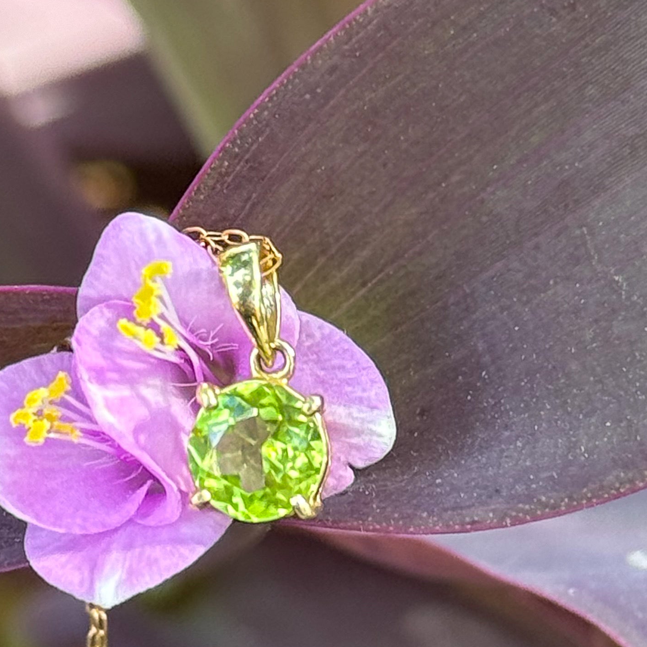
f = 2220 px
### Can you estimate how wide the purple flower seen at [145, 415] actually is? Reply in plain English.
About 1.9 cm, judging by the image.

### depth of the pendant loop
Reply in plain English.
It's 11.6 cm away.

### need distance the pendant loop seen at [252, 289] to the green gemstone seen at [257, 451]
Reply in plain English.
The distance is about 0.8 cm.

